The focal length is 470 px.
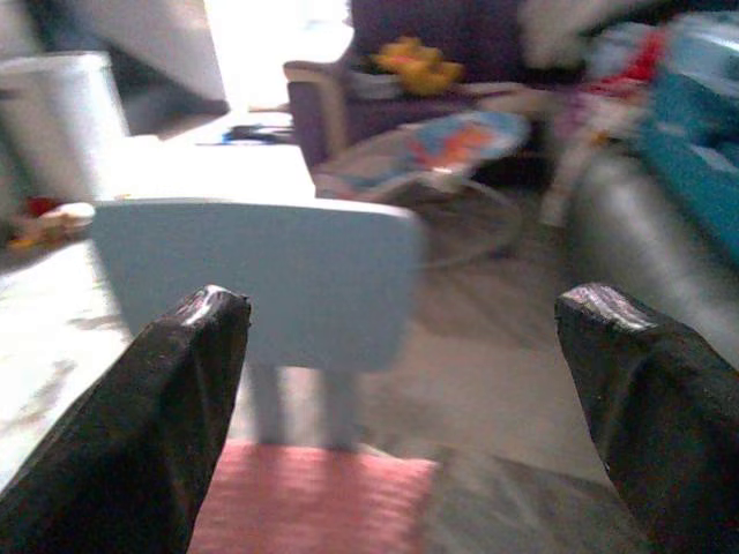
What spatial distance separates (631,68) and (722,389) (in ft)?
4.25

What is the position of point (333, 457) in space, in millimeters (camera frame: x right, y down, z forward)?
(-44, 208, 533)

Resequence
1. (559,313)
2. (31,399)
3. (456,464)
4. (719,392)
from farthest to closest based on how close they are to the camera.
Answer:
(31,399), (456,464), (559,313), (719,392)

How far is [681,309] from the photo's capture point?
0.65 metres

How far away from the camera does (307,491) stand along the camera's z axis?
494 millimetres

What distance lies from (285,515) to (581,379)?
1.494ft

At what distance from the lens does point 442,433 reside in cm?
95.7

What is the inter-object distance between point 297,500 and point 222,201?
312 millimetres

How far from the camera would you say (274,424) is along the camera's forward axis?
55.9 cm

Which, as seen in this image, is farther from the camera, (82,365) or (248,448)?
(82,365)

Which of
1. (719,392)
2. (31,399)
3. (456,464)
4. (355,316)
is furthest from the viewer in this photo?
(31,399)

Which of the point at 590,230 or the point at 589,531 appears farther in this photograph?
the point at 590,230

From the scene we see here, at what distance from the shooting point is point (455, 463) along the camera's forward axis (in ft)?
2.97

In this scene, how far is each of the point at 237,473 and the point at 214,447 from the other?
486 millimetres

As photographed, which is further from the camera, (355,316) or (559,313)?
(355,316)

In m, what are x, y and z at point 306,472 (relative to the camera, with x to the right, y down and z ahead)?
(-0.072, 0.217, 0.514)

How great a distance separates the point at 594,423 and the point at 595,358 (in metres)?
0.01

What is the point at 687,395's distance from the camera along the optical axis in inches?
2.52

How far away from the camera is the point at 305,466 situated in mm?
521

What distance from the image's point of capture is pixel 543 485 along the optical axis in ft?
2.84

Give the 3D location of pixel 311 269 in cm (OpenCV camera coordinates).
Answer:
(-6.0, -0.3, 46.5)

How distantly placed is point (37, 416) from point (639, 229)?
1.29 m

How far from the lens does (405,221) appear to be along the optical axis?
0.43 m
